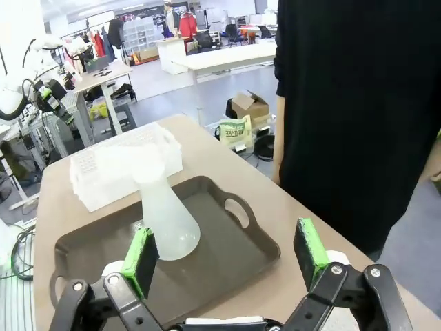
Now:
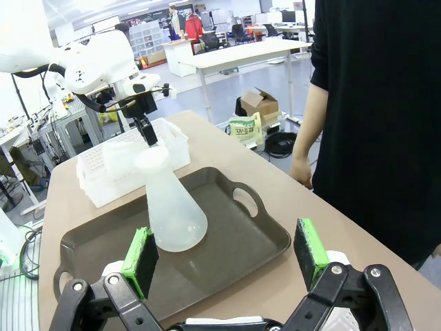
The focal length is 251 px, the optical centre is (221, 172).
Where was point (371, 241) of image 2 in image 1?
[357, 254]
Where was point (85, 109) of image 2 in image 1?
[76, 105]
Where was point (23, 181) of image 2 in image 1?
[12, 176]
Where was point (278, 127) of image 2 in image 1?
[267, 130]
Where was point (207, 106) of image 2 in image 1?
[198, 107]
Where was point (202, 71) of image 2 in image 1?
[195, 72]
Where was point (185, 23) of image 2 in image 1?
[179, 20]
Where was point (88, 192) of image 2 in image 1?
[82, 197]
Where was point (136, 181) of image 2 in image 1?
[129, 186]
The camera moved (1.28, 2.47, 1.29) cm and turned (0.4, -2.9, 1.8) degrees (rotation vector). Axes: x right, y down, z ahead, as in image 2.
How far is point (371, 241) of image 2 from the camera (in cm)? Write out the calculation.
Same point in image 1: (357, 254)
Lens distortion: too large to triangulate
Estimated depth ≈ 36.1 cm
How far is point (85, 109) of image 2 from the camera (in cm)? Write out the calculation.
Same point in image 1: (76, 105)
Lens distortion: too large to triangulate
Estimated depth ≈ 203.2 cm
